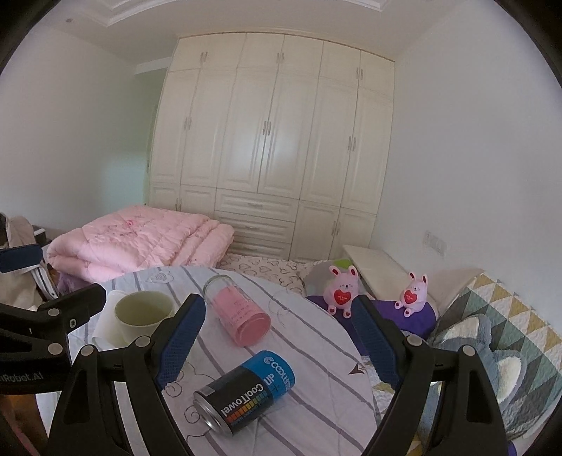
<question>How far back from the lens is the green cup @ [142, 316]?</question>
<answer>0.24 metres</answer>
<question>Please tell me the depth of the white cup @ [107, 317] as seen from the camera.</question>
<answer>0.23 metres</answer>
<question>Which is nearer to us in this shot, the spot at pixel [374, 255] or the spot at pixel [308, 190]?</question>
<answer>The spot at pixel [374, 255]</answer>
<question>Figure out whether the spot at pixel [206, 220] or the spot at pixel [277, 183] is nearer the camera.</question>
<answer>The spot at pixel [206, 220]</answer>
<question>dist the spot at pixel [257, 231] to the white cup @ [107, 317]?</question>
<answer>1.86 metres</answer>
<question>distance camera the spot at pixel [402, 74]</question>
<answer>1.36 metres</answer>
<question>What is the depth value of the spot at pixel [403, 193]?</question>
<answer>1.50 metres</answer>
